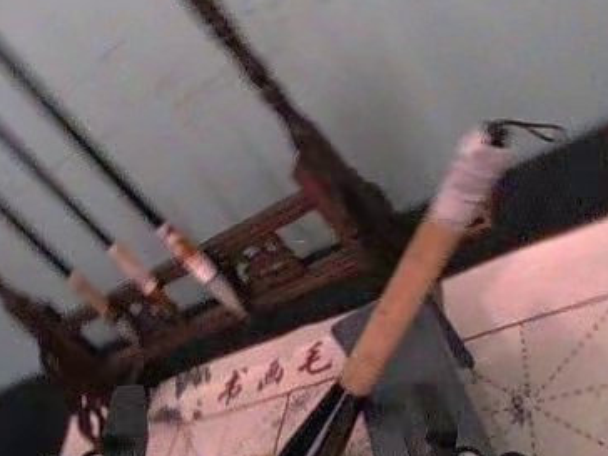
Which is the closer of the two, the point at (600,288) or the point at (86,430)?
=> The point at (600,288)
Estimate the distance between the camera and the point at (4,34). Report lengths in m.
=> 0.460 m
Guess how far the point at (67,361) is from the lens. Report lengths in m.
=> 0.459 m
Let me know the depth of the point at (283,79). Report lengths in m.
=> 0.448 m
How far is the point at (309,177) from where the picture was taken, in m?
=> 0.348 m
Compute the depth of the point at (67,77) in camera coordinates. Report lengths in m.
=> 0.475 m
